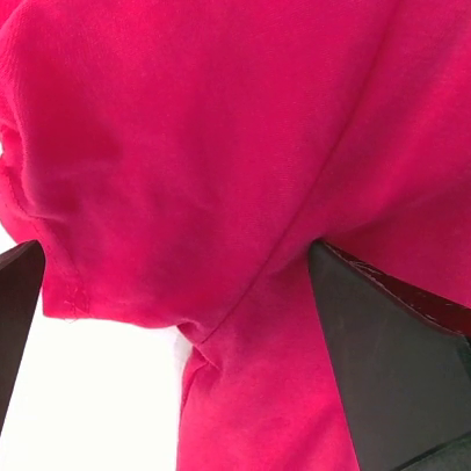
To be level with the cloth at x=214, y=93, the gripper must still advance 3.0 cm.
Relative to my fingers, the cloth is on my right.
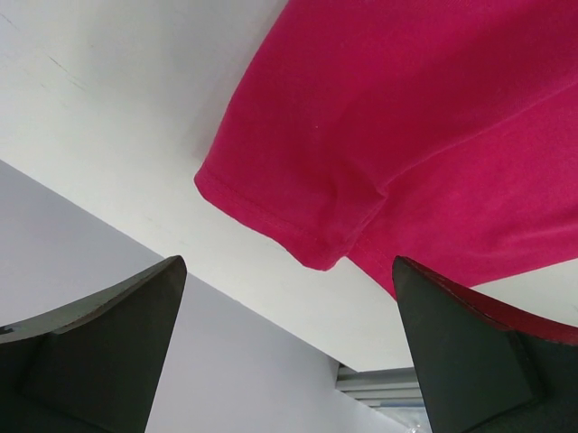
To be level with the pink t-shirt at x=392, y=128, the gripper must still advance 4.3 cm.
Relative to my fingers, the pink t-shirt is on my right.
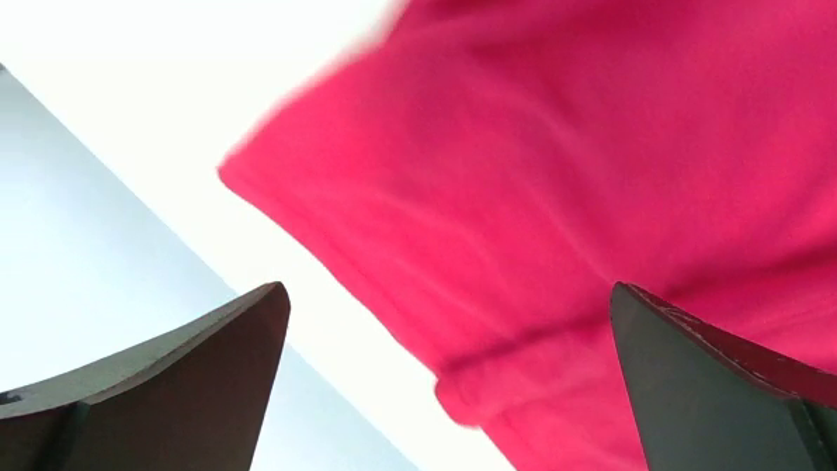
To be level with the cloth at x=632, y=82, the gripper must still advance 5.7 cm.
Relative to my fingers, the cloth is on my right.
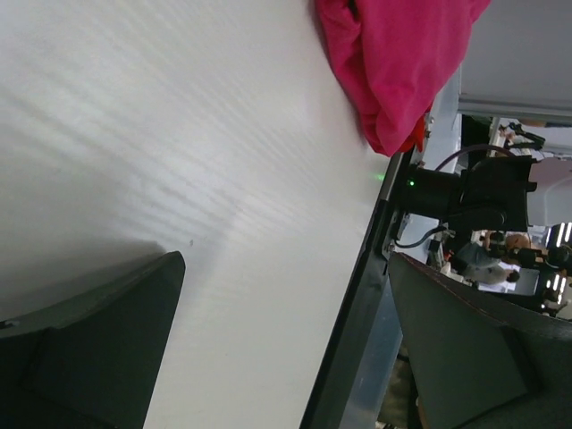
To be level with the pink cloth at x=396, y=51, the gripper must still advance 14.8 cm.
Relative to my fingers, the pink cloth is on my right.
